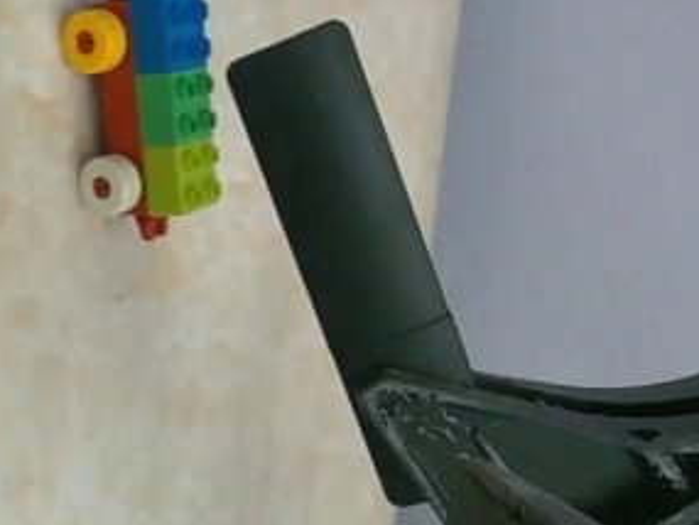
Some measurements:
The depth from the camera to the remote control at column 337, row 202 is 12.8 inches.
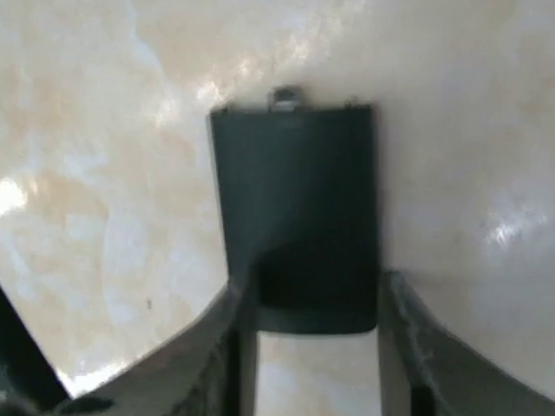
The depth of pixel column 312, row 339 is 6.4 inches.
